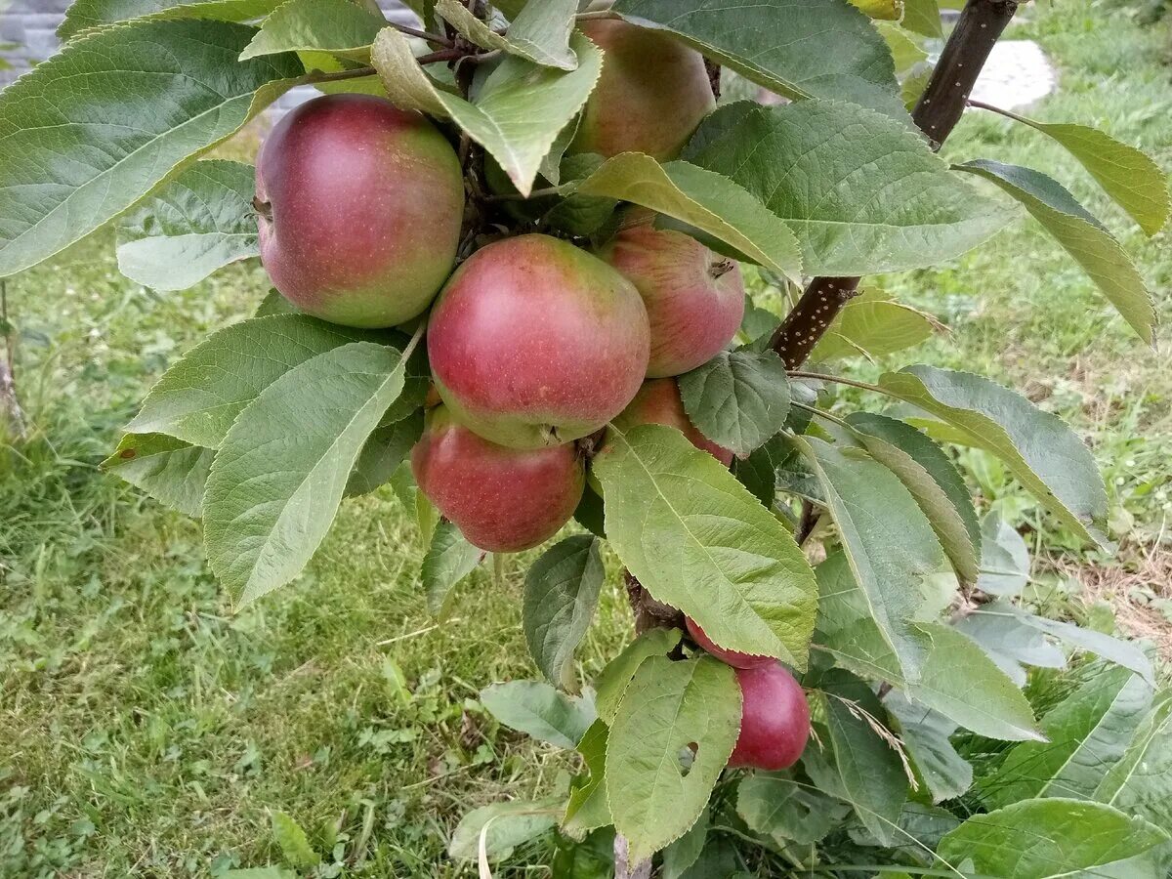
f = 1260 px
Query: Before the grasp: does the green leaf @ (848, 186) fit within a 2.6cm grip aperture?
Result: no
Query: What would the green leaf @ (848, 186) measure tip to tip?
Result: 9.8cm
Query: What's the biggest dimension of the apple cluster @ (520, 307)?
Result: 24.8cm
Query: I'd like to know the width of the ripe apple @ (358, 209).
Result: 7.3cm
